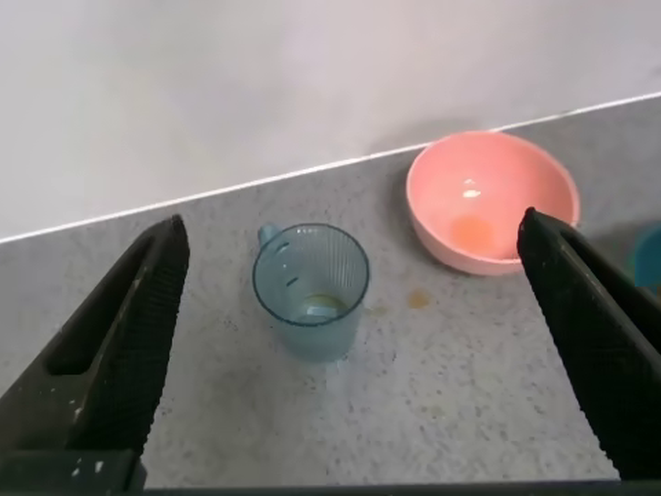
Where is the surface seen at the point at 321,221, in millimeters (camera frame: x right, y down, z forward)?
(-10, -29, 475)

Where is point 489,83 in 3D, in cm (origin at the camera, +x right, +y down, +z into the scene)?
(17.0, -17.7, 47.9)

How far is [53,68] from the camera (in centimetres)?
34.8

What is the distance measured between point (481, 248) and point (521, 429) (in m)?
0.165

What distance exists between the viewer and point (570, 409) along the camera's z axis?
36.7cm

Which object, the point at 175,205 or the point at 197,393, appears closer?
the point at 197,393

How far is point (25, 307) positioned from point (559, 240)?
488mm

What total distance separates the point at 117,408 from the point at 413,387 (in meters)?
0.335

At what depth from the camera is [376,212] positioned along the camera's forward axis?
479mm

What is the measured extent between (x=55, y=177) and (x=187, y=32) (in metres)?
0.203

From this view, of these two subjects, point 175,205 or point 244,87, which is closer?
point 244,87

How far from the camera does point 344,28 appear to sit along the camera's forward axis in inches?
15.27

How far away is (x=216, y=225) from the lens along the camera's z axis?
47.8 centimetres

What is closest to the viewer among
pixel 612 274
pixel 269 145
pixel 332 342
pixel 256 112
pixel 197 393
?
pixel 612 274

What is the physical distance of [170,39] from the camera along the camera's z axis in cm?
35.6

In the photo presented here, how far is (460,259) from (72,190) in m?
0.390

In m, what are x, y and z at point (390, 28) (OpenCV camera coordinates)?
(0.054, -0.198, 0.399)

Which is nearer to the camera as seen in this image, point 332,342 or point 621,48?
point 332,342

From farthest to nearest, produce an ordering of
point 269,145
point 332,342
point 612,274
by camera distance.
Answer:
point 269,145 → point 332,342 → point 612,274

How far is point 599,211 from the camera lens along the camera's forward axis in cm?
47.0

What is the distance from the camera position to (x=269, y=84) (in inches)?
16.22

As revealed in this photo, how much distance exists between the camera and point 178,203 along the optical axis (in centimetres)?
49.5

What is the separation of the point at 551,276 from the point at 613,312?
0.020 metres
